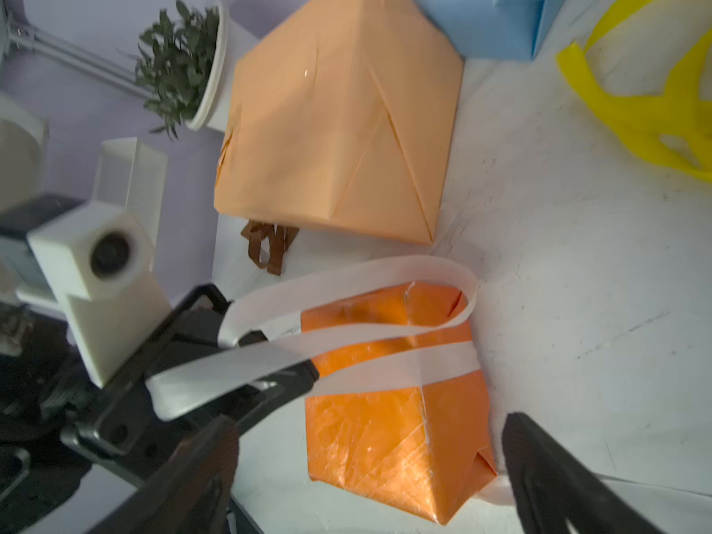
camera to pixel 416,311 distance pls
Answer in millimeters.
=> Estimated at 201 millimeters.
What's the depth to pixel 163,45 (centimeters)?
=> 41.6 centimeters from the camera.
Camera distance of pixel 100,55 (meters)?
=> The camera is 0.611 meters from pixel 100,55.
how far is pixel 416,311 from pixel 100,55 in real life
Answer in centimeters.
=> I'd say 81.0 centimeters.
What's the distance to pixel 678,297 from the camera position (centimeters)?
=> Depth: 16.3 centimeters.
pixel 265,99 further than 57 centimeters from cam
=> No.
